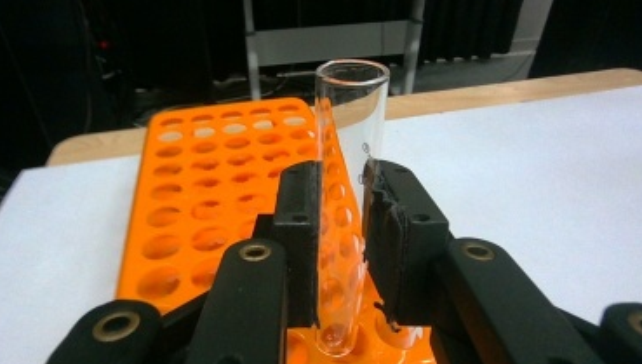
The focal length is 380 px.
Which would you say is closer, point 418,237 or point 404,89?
point 418,237

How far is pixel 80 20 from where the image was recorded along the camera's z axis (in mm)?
1061

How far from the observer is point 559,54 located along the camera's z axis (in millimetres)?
1333

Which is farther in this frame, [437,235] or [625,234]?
[625,234]

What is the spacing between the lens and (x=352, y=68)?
0.073 m

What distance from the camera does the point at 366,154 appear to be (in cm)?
7.4

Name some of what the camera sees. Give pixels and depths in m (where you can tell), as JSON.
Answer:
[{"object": "orange tube rack", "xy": [200, 199], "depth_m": 0.207}, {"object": "clear glass test tube", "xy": [352, 136]}]

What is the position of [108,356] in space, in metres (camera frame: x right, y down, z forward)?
(-0.028, 0.023, 0.049)

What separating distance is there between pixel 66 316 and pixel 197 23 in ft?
4.702

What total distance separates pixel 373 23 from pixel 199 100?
2.788 feet

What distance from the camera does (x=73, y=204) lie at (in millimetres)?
274

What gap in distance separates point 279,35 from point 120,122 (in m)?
0.748

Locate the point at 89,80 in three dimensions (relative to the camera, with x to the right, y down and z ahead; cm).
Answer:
(-73.4, -32.0, 116.6)

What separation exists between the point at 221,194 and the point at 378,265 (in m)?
0.147

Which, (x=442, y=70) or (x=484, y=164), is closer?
(x=484, y=164)

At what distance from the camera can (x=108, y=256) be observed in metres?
0.234

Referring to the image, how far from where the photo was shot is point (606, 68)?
1180mm

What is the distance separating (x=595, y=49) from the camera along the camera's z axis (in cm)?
120.4
